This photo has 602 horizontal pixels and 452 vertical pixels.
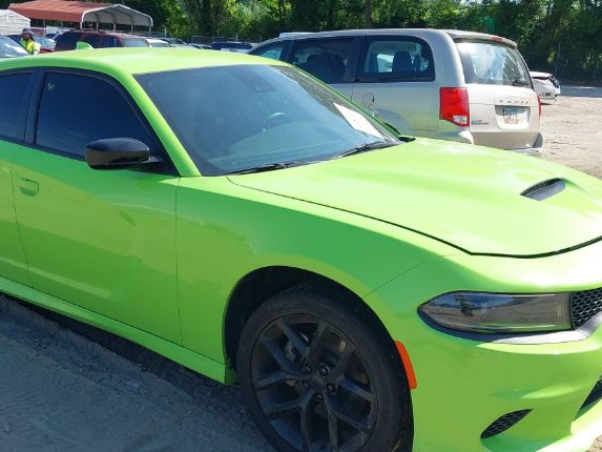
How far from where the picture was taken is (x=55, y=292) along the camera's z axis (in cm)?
406

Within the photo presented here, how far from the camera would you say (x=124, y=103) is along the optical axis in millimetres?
3754

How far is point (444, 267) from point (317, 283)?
574 millimetres

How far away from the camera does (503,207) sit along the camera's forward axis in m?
3.13

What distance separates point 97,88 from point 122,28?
152 ft

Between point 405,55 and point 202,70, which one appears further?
point 405,55

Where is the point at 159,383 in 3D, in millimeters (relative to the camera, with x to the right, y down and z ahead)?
(-729, 807, 3875)

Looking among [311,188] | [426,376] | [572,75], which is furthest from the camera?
[572,75]

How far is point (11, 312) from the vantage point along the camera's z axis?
15.7 feet

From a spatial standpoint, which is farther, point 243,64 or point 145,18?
point 145,18

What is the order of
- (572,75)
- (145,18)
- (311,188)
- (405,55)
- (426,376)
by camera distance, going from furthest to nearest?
1. (145,18)
2. (572,75)
3. (405,55)
4. (311,188)
5. (426,376)

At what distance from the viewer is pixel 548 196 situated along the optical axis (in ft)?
11.1

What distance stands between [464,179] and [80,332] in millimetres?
2432

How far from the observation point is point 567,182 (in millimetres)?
3709

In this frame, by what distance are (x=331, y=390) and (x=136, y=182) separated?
1.33 metres

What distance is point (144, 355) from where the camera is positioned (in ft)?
13.8

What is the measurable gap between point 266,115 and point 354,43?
5.33 m

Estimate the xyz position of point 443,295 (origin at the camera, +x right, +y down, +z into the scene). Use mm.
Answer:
(496, 244, 2676)

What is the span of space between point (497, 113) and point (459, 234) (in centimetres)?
568

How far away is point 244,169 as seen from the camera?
11.5 ft

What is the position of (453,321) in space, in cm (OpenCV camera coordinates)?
(53, 33, 267)

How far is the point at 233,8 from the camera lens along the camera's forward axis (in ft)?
161

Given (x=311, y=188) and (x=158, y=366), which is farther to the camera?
(x=158, y=366)
